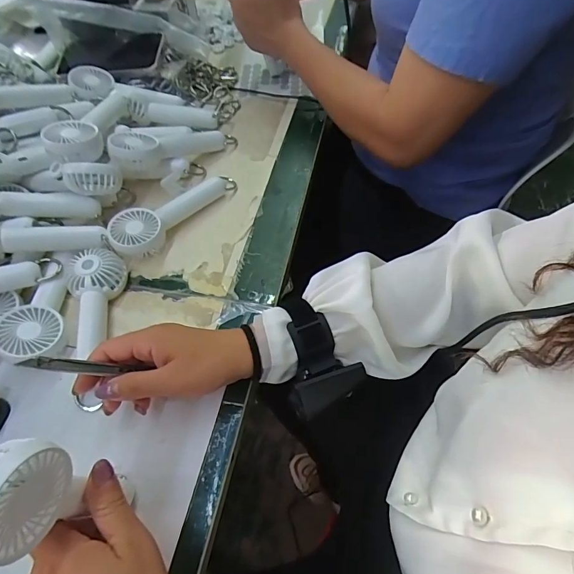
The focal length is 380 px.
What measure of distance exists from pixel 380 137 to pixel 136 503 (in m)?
0.45

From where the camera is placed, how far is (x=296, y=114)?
0.58 metres

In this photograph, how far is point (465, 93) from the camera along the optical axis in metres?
0.39

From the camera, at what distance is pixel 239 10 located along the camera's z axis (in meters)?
0.52

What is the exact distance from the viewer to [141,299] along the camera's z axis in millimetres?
412

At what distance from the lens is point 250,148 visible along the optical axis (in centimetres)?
53.9

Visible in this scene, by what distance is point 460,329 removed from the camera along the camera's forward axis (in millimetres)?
352

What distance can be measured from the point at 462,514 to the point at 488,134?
44.8 cm

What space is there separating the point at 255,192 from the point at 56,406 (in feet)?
1.04

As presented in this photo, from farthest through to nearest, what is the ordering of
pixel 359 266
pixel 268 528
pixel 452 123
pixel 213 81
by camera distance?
1. pixel 268 528
2. pixel 213 81
3. pixel 452 123
4. pixel 359 266

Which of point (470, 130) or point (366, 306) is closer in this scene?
point (366, 306)

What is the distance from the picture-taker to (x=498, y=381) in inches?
8.64

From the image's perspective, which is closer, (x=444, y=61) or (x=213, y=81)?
(x=444, y=61)

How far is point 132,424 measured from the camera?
1.136 feet

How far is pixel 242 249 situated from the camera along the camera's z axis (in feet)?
1.44

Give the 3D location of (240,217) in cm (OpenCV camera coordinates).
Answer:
(-5.6, -8.4, 46.9)

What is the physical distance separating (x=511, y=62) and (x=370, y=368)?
0.32 metres

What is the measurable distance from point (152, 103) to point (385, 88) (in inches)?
12.39

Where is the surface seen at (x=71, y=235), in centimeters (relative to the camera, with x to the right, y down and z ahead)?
(-22.8, -5.4, 41.7)

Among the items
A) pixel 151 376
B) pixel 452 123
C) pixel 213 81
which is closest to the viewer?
pixel 151 376

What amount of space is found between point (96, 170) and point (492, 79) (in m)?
0.41

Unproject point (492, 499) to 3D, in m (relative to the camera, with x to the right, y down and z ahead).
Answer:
(0.113, 0.117, 0.204)
